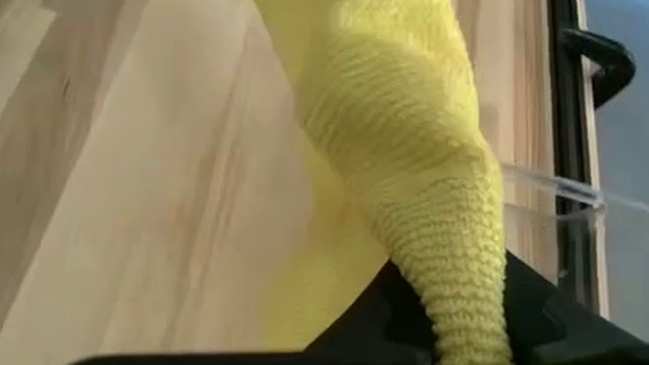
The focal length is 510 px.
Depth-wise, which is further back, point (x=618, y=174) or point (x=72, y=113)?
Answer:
point (x=618, y=174)
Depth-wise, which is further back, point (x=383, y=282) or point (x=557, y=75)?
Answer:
point (x=557, y=75)
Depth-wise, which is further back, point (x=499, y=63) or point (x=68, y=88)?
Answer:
point (x=499, y=63)
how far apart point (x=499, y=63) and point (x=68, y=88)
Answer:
0.315 m
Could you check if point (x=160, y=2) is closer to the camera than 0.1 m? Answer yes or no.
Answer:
no
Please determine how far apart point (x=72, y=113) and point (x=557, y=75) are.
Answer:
0.367 m
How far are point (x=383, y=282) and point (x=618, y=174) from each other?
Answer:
1.789 m
